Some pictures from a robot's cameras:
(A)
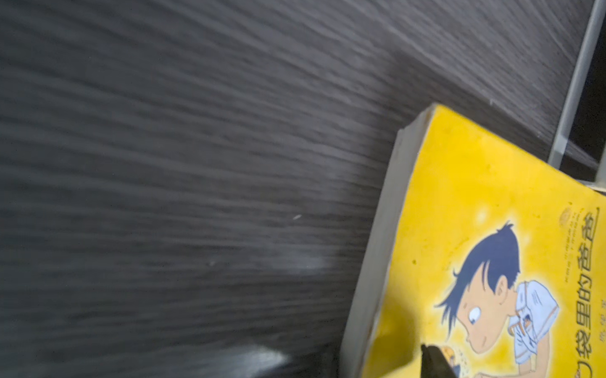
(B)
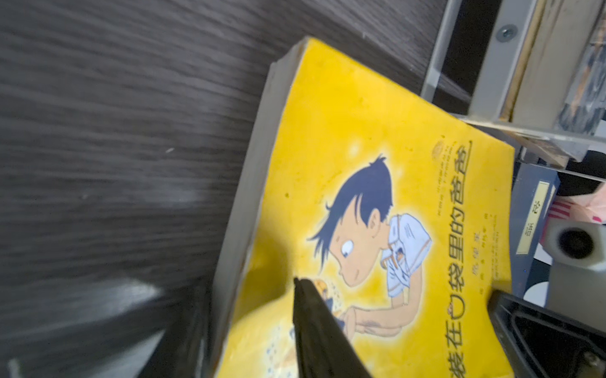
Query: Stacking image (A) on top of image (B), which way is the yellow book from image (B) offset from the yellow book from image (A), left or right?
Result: left
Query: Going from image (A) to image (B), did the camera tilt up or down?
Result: down
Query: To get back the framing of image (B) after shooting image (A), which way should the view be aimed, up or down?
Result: down
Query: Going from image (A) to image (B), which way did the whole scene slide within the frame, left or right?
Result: left
